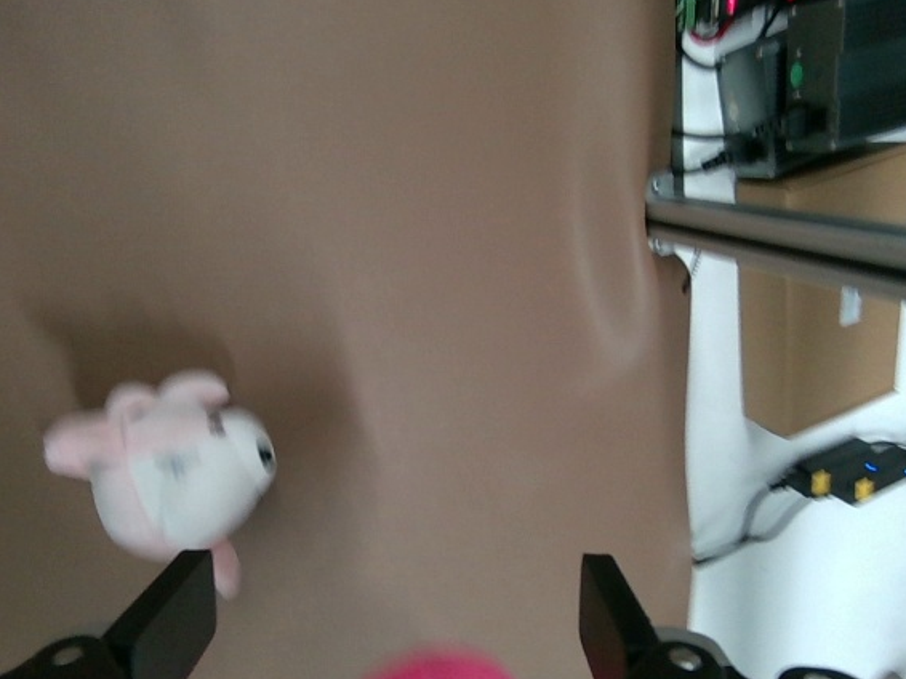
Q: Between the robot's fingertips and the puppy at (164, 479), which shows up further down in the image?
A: the robot's fingertips
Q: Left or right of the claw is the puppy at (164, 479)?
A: left
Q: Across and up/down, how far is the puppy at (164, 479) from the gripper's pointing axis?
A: 16.5 cm to the left, then 3.6 cm down
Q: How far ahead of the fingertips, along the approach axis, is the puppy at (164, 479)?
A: 22.7 cm
